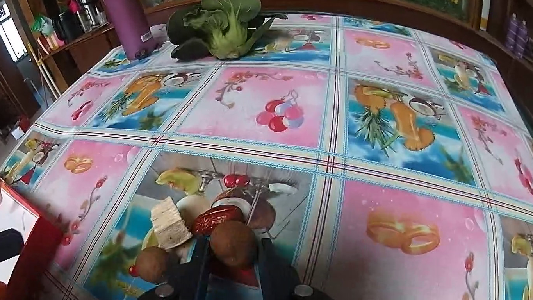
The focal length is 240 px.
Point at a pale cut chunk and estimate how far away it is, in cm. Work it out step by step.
Position in the image: (168, 225)
Endpoints: (156, 205), (177, 246)
Size in pixels = √((177 - 156)² + (246 - 205)²) = 46 px
True size ≈ 2.6 cm
Distance from the camera = focal length · true size / size in pixels = 240 · 2.6 / 46 = 13.6 cm
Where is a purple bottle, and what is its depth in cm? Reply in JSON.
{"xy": [123, 4], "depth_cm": 30.3}
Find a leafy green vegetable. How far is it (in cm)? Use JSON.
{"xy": [225, 24], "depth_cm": 25.0}
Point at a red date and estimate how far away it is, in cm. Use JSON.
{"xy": [215, 219], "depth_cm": 13.1}
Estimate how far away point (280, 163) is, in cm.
16.7
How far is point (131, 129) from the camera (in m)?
0.229
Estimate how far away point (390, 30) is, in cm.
27.8
